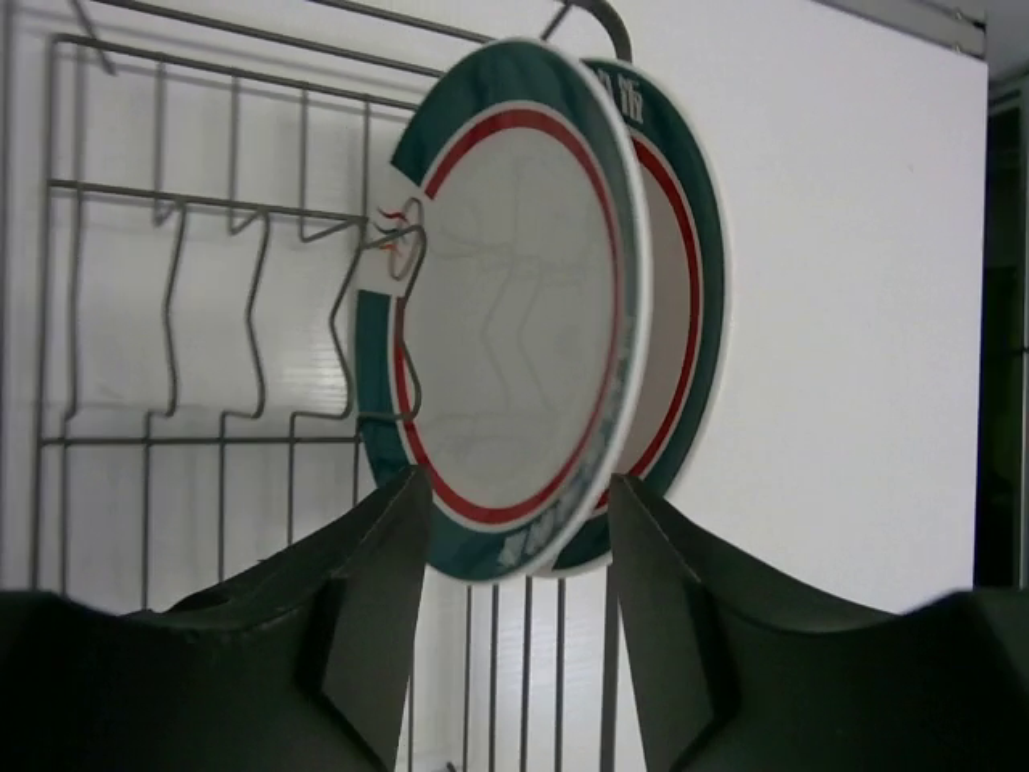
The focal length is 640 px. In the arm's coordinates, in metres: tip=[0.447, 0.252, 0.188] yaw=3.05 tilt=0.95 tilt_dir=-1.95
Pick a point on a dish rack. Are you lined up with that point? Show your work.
Dish rack: pixel (66, 425)
Where the gripper would land if lowered straight down: (395, 452)
Offset right in the picture ≈ -0.142 m
Offset up in the picture ≈ 0.013 m
Picture right, in the arm's axes = (cos(yaw), sin(yaw)) = (cos(3.05), sin(3.05)) = (-0.996, 0.091)
Picture up, in the arm's axes = (-sin(yaw), cos(yaw)) = (-0.091, -0.996)
Move = offset right * picture right + offset up * picture up = -0.142 * (-0.996, 0.091) + 0.013 * (-0.091, -0.996) = (0.140, -0.026) m
Goal = tip + move = (0.447, 0.252) + (0.140, -0.026) = (0.587, 0.226) m
Distance to move = sqrt(0.140^2 + (-0.026)^2) = 0.142 m
Lined up (within 0.02 m)? 0.142 >= 0.02, so no
